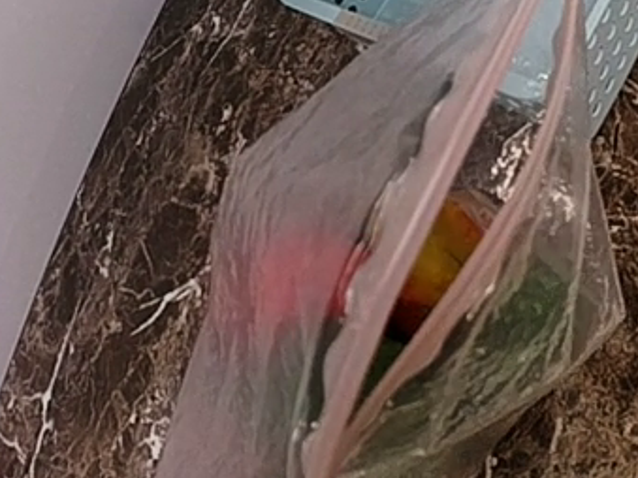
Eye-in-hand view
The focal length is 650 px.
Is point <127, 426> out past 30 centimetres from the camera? yes
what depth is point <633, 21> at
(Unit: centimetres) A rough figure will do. approximately 29 centimetres
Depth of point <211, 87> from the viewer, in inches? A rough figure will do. approximately 21 inches
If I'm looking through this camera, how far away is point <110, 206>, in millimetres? approximately 569 millimetres
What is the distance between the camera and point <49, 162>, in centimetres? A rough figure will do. approximately 61 centimetres
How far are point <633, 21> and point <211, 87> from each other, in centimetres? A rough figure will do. approximately 35 centimetres
